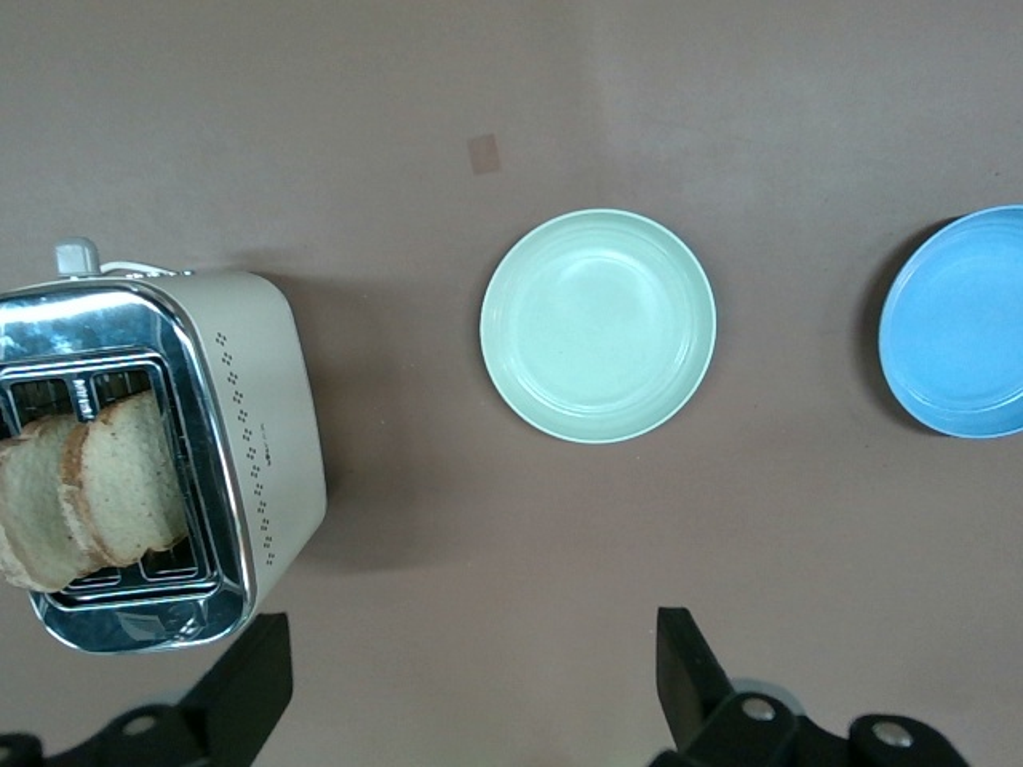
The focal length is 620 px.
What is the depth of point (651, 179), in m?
0.52
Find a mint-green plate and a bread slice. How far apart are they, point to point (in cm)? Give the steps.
Mint-green plate: pixel (598, 323), depth ≈ 53.8 cm
Bread slice: pixel (122, 502), depth ≈ 37.2 cm
Offset across the image ≈ 33.5 cm
Depth offset = 53.8 - 37.2 = 16.6 cm
Straight-line distance = √(offset across the image² + depth offset²) = √(33.5² + 16.6²) = 37.4 cm
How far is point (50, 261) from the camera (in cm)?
53.9
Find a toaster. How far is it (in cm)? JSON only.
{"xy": [104, 334], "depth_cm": 36.7}
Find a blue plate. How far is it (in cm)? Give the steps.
Location: (953, 307)
Opposite edges: (951, 224), (951, 433)
Size in pixels = 433 - 224 = 209 px
Real size ≈ 18.0 cm
Depth = focal length × real size / size in pixels = 620 × 18.0 / 209 = 53.4 cm
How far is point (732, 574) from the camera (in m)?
0.60
